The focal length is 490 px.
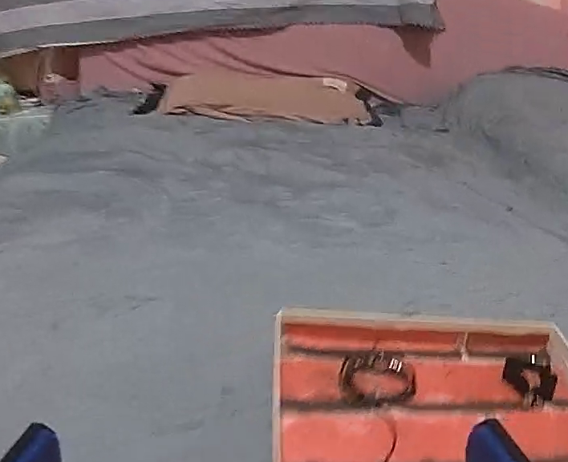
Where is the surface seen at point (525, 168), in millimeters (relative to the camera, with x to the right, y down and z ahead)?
(610, -168, 1145)

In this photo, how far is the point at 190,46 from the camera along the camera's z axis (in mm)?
1699

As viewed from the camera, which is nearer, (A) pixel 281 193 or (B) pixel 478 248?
(B) pixel 478 248

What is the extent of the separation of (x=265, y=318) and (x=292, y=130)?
882mm

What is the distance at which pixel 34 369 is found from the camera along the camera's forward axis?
431 mm

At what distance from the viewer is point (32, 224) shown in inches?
28.43

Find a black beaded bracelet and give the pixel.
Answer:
(529, 378)

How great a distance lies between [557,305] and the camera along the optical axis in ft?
2.050

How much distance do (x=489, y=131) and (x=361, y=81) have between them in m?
0.575

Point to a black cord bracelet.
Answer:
[376, 378]

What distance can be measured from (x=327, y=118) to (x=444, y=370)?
1156mm

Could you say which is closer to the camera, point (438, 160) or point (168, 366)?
point (168, 366)

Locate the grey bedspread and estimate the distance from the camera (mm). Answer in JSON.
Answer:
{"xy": [139, 274], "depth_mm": 612}

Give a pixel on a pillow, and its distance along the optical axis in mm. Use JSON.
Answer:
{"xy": [260, 98], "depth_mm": 1587}

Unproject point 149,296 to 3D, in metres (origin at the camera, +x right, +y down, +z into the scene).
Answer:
(-0.160, 0.077, 0.572)

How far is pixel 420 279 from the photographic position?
65.9 cm

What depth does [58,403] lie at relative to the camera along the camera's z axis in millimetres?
396

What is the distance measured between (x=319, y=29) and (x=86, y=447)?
1.659 m

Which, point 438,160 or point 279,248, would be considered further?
point 438,160

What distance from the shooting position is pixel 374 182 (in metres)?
1.019

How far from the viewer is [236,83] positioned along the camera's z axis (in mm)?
1652
